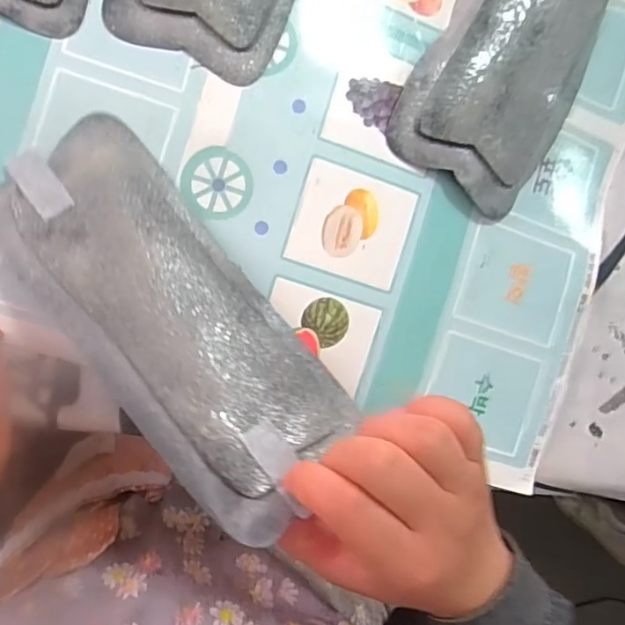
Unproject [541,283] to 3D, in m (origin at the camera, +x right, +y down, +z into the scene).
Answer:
(0.138, -0.017, 0.377)

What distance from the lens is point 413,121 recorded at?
34.0 centimetres

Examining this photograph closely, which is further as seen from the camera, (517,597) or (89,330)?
(517,597)

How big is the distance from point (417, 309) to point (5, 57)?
0.274 metres

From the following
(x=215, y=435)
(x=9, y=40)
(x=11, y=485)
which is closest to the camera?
(x=215, y=435)

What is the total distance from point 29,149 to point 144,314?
117 mm

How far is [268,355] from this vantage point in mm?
280

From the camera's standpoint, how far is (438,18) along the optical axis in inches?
14.15

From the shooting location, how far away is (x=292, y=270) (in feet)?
1.059

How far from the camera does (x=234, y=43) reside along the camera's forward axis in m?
0.313

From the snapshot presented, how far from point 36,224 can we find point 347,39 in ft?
0.679

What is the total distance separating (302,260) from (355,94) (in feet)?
0.330

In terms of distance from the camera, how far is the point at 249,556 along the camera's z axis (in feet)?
1.074

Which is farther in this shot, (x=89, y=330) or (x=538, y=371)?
(x=538, y=371)

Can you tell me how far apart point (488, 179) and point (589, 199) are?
8.8 cm

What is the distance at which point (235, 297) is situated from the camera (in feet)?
0.939

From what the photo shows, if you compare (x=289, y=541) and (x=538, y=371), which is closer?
(x=289, y=541)

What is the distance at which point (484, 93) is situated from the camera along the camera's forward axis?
346 millimetres

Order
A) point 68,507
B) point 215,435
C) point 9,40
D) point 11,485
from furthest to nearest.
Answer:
point 11,485 > point 68,507 > point 9,40 > point 215,435

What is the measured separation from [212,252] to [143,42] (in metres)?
0.125

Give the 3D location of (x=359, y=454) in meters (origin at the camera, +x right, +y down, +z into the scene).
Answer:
(0.017, 0.057, 0.221)

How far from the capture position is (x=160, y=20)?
0.994 feet

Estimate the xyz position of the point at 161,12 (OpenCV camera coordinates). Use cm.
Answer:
(-8.6, -16.5, 30.2)
